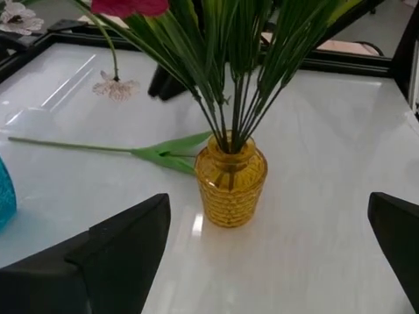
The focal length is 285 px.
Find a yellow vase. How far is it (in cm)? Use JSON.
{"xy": [229, 183], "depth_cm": 27.7}
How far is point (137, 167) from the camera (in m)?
0.380
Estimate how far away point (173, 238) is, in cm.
31.1
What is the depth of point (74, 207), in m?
0.328
